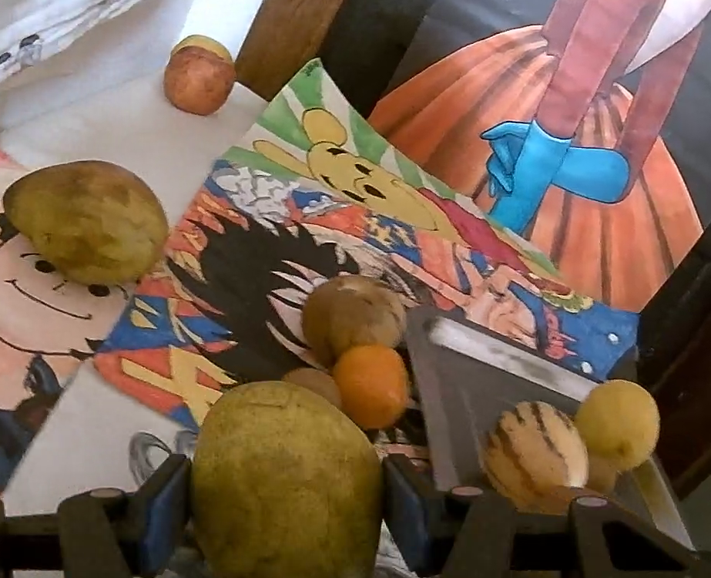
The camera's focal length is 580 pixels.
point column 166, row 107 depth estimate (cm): 45.9
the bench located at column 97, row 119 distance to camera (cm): 37.4
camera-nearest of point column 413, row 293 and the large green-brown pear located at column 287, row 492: large green-brown pear located at column 287, row 492
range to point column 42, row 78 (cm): 31.8
